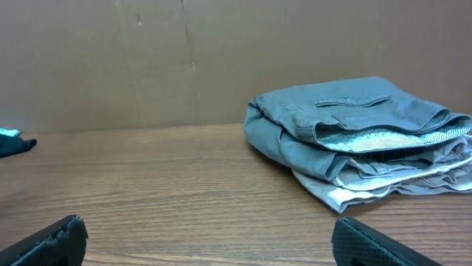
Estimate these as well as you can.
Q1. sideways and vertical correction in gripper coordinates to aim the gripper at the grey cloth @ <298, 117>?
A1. The sideways and vertical offset from the gripper's axis to the grey cloth @ <298, 117> is 13.3 cm right and 7.1 cm down.

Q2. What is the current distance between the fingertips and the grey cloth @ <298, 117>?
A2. The fingertips are 33.6 cm from the grey cloth @ <298, 117>.

